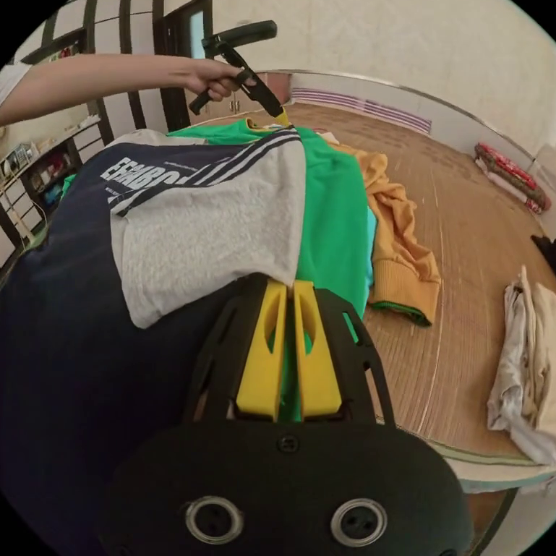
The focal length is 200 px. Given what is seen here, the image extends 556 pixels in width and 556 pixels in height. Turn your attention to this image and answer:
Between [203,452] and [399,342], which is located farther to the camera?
[399,342]

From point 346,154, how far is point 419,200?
258 millimetres

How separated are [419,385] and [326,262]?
177 millimetres

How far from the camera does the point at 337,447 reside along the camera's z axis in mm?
41

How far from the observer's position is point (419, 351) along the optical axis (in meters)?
0.199

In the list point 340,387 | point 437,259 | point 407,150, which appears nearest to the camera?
point 340,387

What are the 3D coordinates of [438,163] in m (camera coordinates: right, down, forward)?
(0.787, -0.580, 0.722)

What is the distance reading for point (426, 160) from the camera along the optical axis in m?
0.698

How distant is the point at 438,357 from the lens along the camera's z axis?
0.192m

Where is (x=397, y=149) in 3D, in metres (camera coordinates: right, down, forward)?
(0.546, -0.603, 0.738)

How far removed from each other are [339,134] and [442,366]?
98.7cm

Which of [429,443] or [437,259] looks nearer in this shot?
[429,443]

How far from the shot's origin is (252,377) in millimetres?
66

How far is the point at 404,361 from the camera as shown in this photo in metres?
0.192

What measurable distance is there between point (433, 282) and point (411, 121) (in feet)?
6.037

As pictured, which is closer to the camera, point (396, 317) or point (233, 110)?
point (396, 317)

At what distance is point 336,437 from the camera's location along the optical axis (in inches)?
1.70

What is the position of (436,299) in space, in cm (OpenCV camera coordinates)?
(21.0, 2.7, 22.0)

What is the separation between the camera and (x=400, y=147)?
2.507 ft

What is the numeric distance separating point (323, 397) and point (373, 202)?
0.320m

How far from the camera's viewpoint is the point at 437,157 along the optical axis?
785 millimetres

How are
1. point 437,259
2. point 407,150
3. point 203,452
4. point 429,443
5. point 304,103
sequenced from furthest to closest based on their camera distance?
point 304,103
point 407,150
point 437,259
point 429,443
point 203,452

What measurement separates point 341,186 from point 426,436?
337 millimetres
